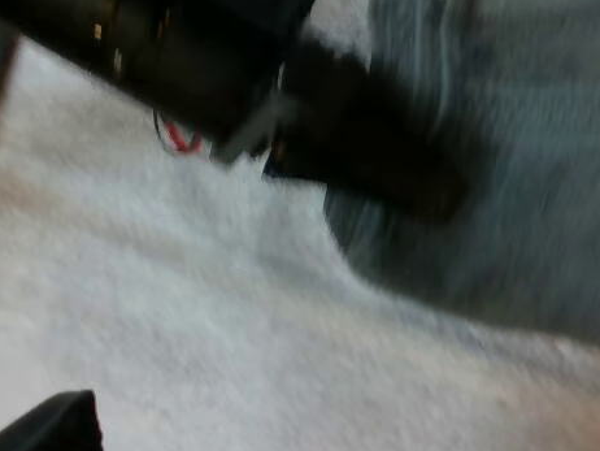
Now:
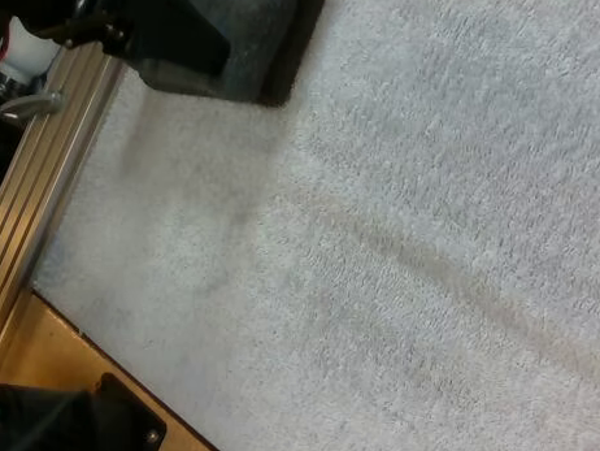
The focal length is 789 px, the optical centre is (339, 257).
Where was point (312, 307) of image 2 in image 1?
[54, 312]
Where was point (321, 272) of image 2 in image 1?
[60, 275]
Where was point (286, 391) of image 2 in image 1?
[34, 402]
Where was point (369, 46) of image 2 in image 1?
hidden
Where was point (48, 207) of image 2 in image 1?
out of view
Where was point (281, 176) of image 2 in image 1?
[8, 184]
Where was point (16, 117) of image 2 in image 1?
out of view
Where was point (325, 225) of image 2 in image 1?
[60, 228]
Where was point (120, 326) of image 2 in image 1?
out of view
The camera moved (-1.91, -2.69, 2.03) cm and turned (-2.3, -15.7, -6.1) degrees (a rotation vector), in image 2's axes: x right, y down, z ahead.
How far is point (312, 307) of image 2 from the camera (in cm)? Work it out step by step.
Same point in image 1: (54, 312)
Lens distortion: small
Without the rotation = (54, 312) rotated by (2.3, 15.7, 6.1) degrees = (279, 260)
Shift in y = 260 - 307 = -47 px
Pixels from centre = 260 - 257 = 3 px
Depth = (focal length × move down - pixels from centre × move ahead) / shift = (789 × (-2.69) - 3 × 2.03) / (-47) = (-2122.41 - 6.09) / (-47) = -2128.5 / (-47) = 45.3 cm
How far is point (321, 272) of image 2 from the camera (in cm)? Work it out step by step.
Same point in image 1: (60, 275)
Lens distortion: small
Without the rotation = (60, 275) rotated by (2.3, 15.7, 6.1) degrees = (288, 226)
Shift in y = 226 - 272 = -46 px
Pixels from centre = 226 - 257 = -31 px
Depth = (focal length × move down - pixels from centre × move ahead) / shift = (789 × (-2.69) - (-31) × 2.03) / (-46) = (-2122.41 - (-62.93)) / (-46) = -2059.48 / (-46) = 44.8 cm
